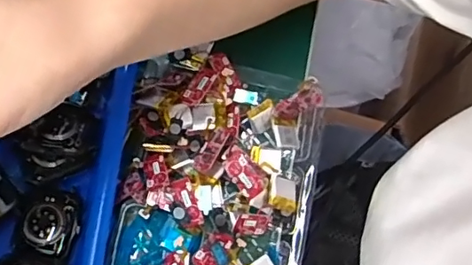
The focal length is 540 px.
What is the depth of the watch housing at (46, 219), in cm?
31.6
